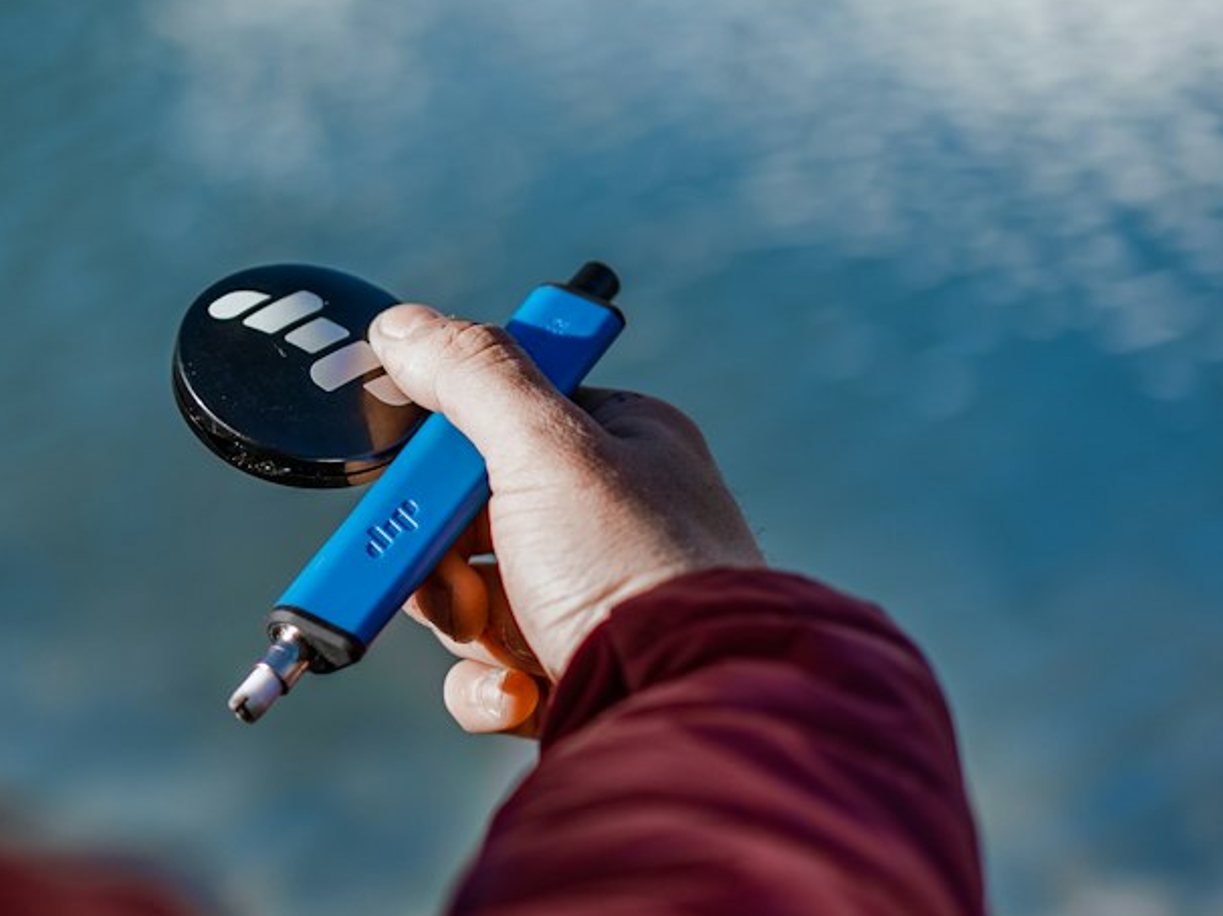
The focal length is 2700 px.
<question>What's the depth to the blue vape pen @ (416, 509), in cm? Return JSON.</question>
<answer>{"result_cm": 58.8}</answer>
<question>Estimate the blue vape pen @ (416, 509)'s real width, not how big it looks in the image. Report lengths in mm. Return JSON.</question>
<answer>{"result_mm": 21}</answer>
